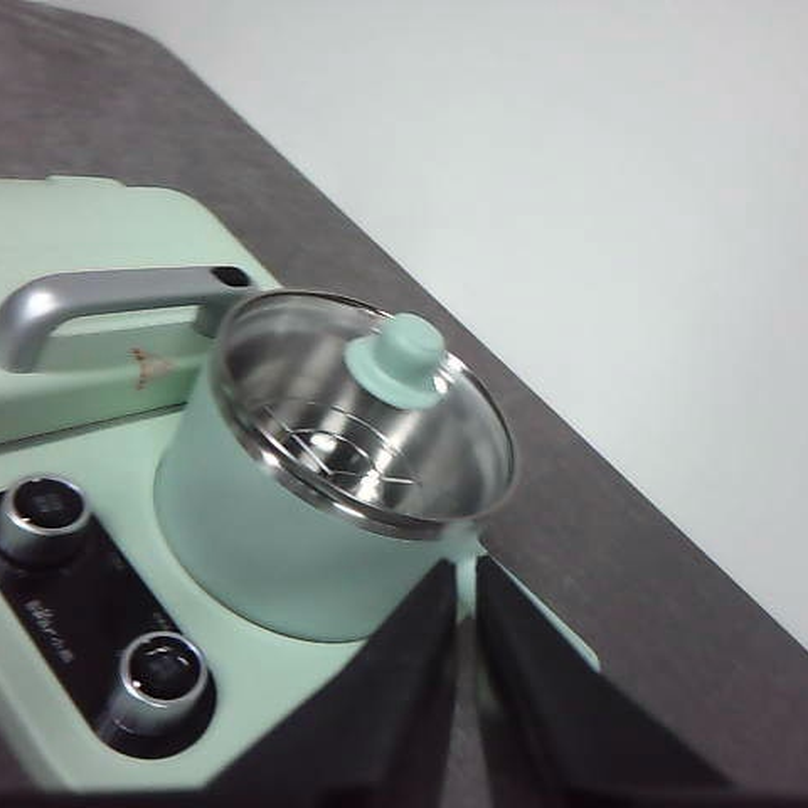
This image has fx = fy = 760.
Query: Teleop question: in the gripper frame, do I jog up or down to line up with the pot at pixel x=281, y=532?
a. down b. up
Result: a.
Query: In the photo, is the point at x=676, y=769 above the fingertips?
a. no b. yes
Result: a.
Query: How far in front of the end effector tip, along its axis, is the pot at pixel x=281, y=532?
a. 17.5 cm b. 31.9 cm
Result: a.
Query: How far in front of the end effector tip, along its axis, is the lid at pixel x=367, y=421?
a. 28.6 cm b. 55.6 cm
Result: a.
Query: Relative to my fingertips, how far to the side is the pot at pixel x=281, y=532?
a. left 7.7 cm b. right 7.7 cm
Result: a.
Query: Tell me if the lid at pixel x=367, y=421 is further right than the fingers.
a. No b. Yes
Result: a.
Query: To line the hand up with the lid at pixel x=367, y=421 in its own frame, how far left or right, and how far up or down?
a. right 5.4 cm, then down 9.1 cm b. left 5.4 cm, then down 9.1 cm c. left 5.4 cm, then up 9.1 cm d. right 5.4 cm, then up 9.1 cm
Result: b.
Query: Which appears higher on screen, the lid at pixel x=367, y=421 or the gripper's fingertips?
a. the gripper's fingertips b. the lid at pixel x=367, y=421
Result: b.
